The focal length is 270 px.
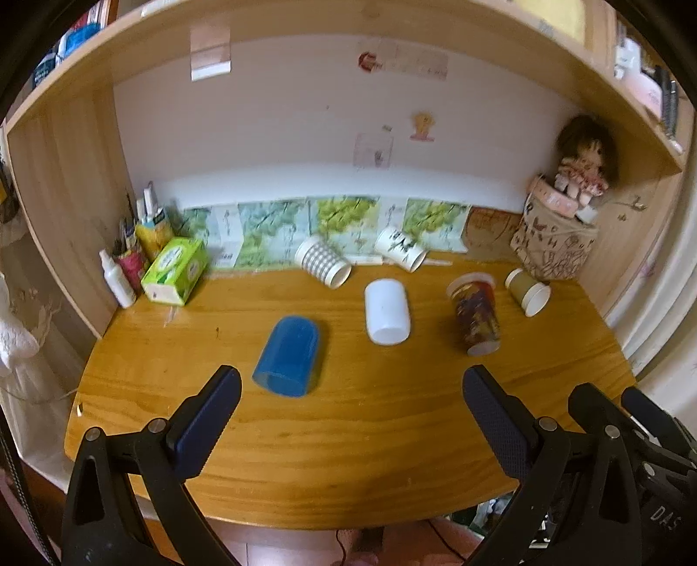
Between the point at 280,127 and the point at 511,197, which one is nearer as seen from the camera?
the point at 280,127

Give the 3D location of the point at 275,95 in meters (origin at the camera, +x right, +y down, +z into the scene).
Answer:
(-0.131, -0.347, 0.366)

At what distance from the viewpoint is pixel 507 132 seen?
0.421m

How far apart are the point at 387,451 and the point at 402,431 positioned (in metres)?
0.034

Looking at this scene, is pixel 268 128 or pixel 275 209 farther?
pixel 275 209

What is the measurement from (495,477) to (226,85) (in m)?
0.737

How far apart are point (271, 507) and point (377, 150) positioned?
585mm

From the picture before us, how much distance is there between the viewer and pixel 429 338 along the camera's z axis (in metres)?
0.408

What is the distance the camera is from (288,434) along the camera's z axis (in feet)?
0.960

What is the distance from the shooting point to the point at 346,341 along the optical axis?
39.8cm

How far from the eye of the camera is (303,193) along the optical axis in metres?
0.514

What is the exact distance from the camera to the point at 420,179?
505 millimetres

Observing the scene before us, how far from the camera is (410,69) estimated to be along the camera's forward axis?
1.128 ft

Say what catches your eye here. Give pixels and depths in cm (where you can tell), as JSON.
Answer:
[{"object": "tan paper cup", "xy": [527, 290], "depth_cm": 42.7}, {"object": "checked paper cup", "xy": [323, 262], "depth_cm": 44.8}, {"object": "patterned bag", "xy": [553, 243], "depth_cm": 46.4}, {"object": "spray bottle", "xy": [117, 278]}, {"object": "white printed cup", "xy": [400, 249], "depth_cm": 49.3}, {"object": "green tissue box", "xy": [175, 270], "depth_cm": 40.1}]

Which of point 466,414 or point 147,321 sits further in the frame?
point 147,321

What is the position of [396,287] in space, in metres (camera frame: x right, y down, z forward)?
(0.072, -0.007, 0.411)

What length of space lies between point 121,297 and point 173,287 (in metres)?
0.156

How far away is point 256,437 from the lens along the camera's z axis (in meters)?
0.285
